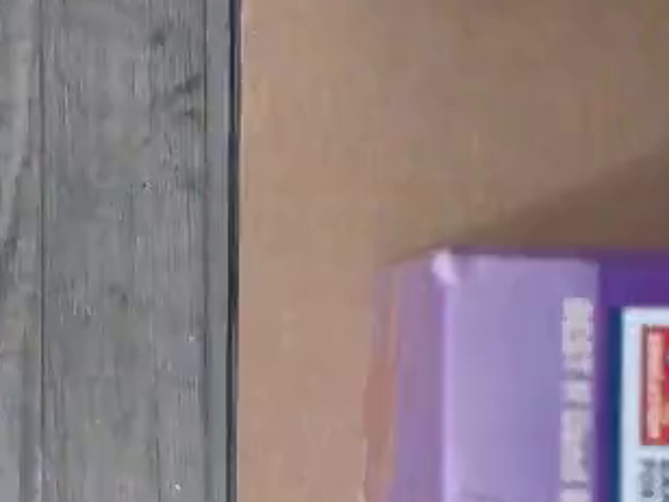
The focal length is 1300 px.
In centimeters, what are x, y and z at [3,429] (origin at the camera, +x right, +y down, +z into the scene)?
(-9.5, 5.1, 37.4)

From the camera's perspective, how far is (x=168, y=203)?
1.233ft

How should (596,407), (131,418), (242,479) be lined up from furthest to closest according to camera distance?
(131,418) > (242,479) > (596,407)

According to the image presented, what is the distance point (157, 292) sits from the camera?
37.5 centimetres

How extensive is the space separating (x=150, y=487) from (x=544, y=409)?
0.28 meters

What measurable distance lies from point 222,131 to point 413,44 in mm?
86

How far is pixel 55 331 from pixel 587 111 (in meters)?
0.16

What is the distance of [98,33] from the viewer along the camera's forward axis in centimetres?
37.7

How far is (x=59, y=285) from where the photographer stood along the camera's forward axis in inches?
14.77

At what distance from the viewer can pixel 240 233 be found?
31.0 cm

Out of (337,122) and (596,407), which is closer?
(596,407)

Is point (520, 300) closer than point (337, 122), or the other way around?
point (520, 300)

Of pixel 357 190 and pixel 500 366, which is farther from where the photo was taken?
pixel 357 190

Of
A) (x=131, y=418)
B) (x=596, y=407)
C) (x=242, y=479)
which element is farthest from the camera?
(x=131, y=418)

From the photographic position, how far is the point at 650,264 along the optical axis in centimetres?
10.6

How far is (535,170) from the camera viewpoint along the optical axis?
308 mm

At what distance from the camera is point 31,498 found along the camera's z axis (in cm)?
37.4

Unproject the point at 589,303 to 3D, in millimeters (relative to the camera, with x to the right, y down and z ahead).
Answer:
(20, 4, 104)

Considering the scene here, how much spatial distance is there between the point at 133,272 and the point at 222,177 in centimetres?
3.8

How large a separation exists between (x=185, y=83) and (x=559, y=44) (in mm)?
117

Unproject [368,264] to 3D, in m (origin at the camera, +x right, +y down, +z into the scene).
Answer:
(0.008, 0.003, 0.308)

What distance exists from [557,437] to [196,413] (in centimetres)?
27.8

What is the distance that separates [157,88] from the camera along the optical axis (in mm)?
376
